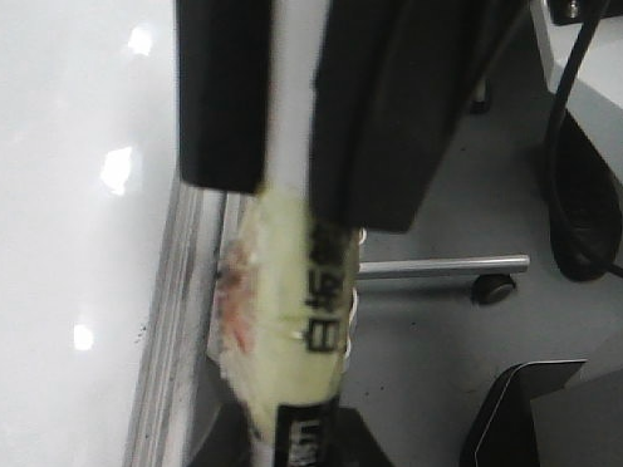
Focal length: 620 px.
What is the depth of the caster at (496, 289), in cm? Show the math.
Real span: about 7.4 cm
Endpoints: (471, 289), (515, 289)
Span in the image = 515 - 471 = 44 px
Depth = focal length * real span / span in the image = 620 * 7.4 / 44 = 104.3 cm
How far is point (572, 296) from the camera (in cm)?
107.8
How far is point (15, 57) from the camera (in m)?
0.242
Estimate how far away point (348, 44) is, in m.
0.077
